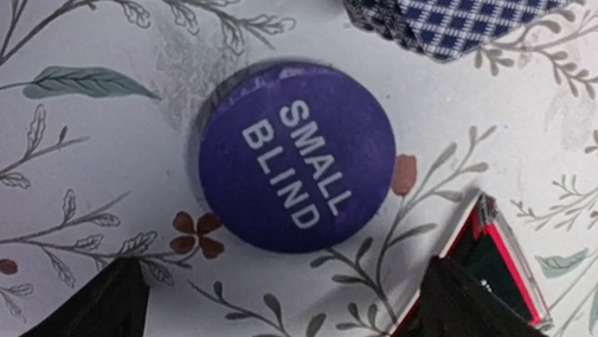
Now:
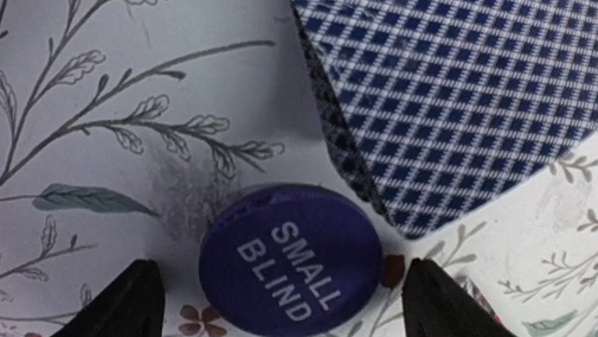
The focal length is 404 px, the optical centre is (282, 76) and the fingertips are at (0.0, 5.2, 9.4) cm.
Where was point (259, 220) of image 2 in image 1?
[268, 97]
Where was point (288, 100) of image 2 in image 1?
out of view
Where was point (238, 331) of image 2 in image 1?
[237, 246]
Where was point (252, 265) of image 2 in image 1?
[258, 154]
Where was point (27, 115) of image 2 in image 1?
out of view
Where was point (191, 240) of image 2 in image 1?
[192, 127]
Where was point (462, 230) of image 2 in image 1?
[473, 133]
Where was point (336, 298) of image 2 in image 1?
[346, 200]
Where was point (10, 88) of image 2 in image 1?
out of view
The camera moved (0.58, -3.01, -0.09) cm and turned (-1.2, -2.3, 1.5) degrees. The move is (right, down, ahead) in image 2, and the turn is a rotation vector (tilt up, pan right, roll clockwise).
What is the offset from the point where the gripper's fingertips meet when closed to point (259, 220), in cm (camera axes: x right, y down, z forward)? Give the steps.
Match in image 1: (268, 97)
Lens distortion: small
Corrected for the turn = (268, 97) rotated by (1.2, 2.3, -1.5) degrees = (285, 89)
Shift in y = 89 - 220 = -131 px
Pixels from centre = 89 - 76 = 13 px
Depth = (focal length · move down - pixels from centre · move ahead) / shift = (404 · (-3.01) - 13 · (-0.09)) / (-131) = (-1216.04 - (-1.17)) / (-131) = -1214.87 / (-131) = 9.3 cm
Right of the camera ≈ -0.5 cm
Down from the camera ≈ 3.5 cm
From the fingertips = (right, down, depth) - fingertips = (-0.5, 3.5, 9.3) - (0.0, 5.2, 9.4) = (-0.5, -1.7, -0.1) cm
Would the fingertips close on that exact spot? maybe
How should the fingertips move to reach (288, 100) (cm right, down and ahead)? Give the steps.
Match in image 1: out of view, so can't triangulate
Estimated depth ≈ 8.9 cm
Right of the camera = (x - centre x) · depth / focal length = (288 - 282) · 8.9 / 404 = 0.1 cm
Down from the camera = (y - centre y) · depth / focal length = (100 - 76) · 8.9 / 404 = 0.5 cm
From the fingertips = (right, down, depth) - fingertips = (0.1, 0.5, 8.9) - (0.0, 5.2, 9.4) = (0.1, -4.7, -0.5) cm
Would the fingertips close on that exact spot? no
